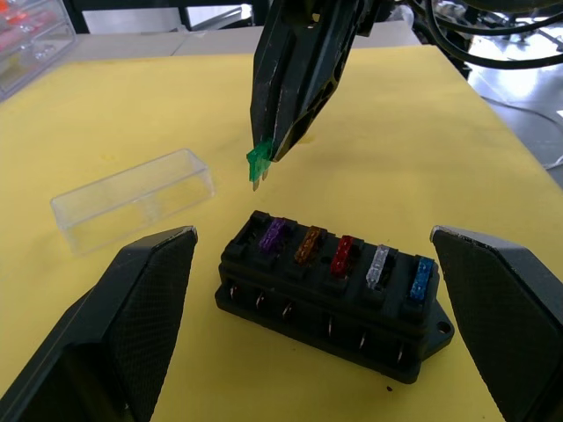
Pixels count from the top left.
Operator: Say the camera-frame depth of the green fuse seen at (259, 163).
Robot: Looks like 14.2 cm.
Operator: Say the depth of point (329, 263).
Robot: Looks like 15.8 cm.
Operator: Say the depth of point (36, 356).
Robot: Looks like 5.5 cm.
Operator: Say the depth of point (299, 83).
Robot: Looks like 12.8 cm.
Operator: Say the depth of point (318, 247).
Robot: Looks like 16.3 cm.
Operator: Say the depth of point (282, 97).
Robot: Looks like 13.4 cm.
